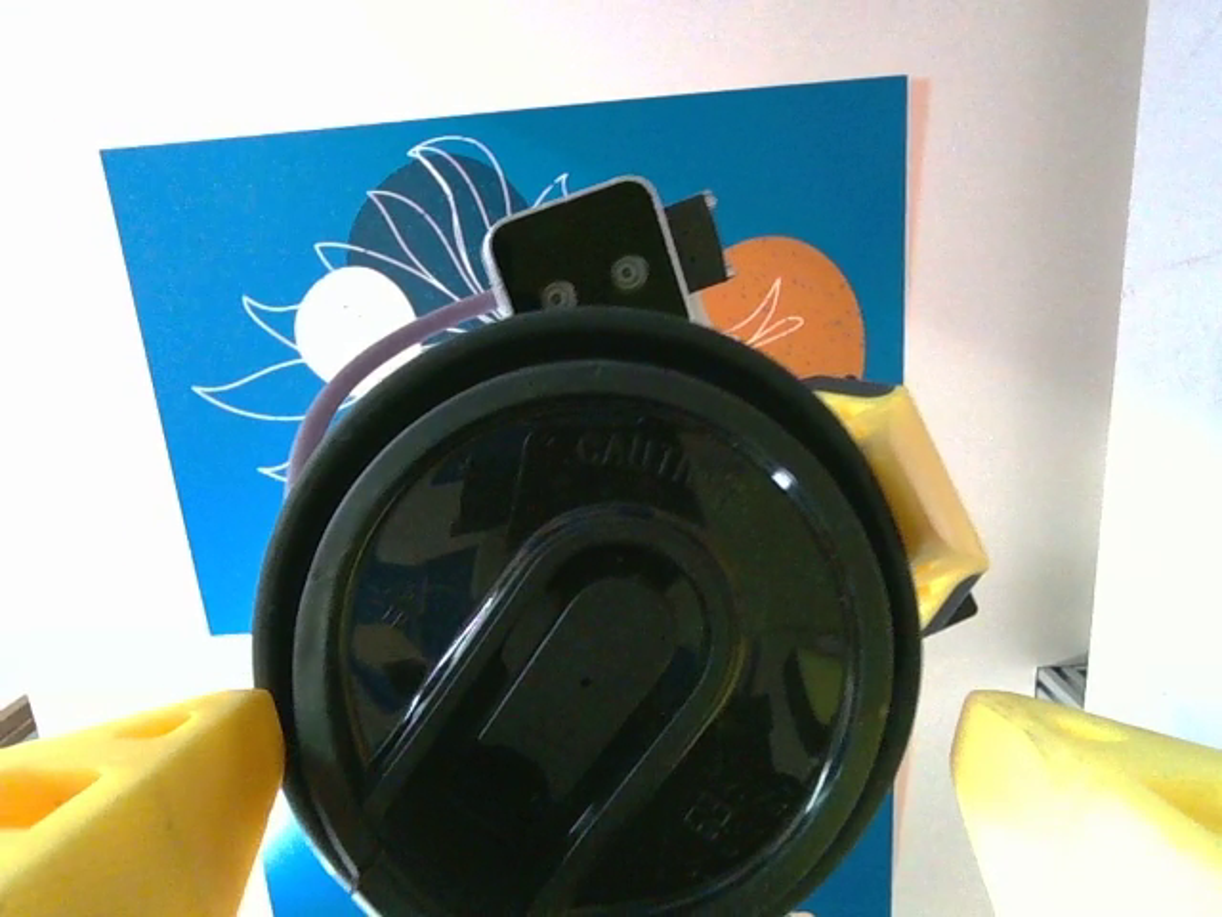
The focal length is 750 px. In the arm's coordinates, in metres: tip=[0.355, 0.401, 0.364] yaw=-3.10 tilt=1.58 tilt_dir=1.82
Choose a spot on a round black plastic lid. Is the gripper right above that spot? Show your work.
Round black plastic lid: pixel (592, 629)
Spot straight below the gripper: (886, 718)
Gap right in the picture ≈ -0.019 m
Gap up in the picture ≈ 0.000 m
Picture right, in the arm's axes = (cos(yaw), sin(yaw)) = (cos(-3.10), sin(-3.10)) = (-0.999, -0.042)
Picture up, in the arm's axes = (-sin(yaw), cos(yaw)) = (0.042, -0.999)
Move = gap right × picture right + gap up × picture up = -0.019 × (-0.999, -0.042) + 0.000 × (0.042, -0.999) = (0.019, 0.001) m
New position = tip + move = (0.355, 0.401) + (0.019, 0.001) = (0.374, 0.402) m
Length of the move = √(0.019² + 0.001²) = 0.019 m
Lined up (within 0.02 m)? 0.019 < 0.02, so yes
